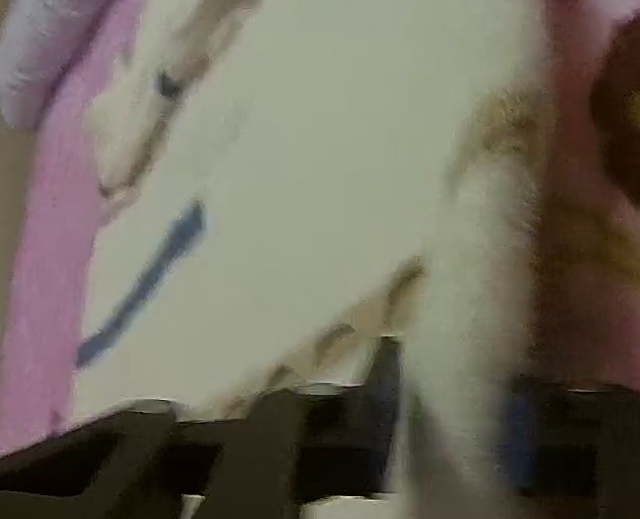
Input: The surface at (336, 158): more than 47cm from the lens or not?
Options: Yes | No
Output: No
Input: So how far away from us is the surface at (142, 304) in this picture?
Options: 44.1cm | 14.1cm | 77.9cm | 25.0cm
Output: 44.1cm
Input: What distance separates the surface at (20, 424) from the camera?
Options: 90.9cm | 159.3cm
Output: 90.9cm
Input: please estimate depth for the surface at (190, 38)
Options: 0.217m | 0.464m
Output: 0.464m
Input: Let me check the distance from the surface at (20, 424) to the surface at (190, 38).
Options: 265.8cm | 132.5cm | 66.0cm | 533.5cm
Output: 66.0cm
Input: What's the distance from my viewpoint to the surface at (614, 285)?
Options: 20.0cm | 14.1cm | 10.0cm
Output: 14.1cm
